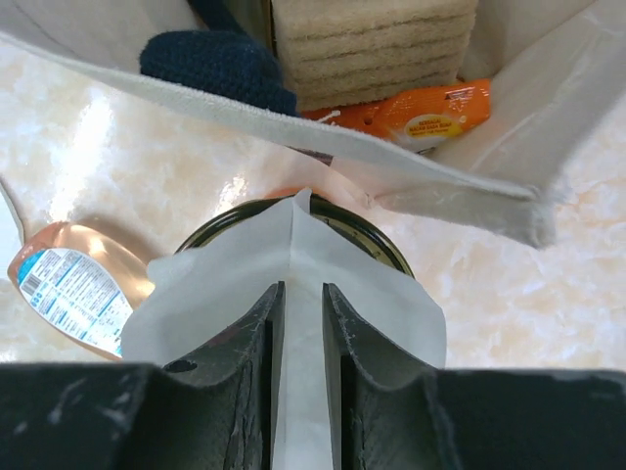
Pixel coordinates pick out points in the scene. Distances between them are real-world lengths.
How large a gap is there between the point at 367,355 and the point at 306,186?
0.272 m

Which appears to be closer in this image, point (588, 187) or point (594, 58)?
point (594, 58)

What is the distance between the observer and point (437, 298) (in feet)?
1.209

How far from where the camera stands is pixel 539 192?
0.282 ft

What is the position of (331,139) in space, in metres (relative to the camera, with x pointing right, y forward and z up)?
(0.004, 0.091, 0.023)

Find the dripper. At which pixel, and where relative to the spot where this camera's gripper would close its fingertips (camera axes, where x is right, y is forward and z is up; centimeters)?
(381, 247), offset (3.0, -0.1, 1.7)

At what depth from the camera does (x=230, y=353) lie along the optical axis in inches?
3.17

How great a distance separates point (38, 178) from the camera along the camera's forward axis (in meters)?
0.331

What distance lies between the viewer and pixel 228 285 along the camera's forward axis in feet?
0.424

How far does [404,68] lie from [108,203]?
273 mm

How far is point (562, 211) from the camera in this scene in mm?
356

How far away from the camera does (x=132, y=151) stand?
1.081 ft

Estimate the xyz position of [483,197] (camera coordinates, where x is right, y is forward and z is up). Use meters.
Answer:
(0.047, 0.105, 0.011)

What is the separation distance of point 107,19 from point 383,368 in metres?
0.153

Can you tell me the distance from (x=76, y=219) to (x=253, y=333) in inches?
12.51

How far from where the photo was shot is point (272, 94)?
0.085 m

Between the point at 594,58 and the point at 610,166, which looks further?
the point at 610,166

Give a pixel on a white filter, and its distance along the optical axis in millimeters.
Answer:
(215, 284), 127 millimeters

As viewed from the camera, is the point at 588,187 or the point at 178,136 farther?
the point at 588,187
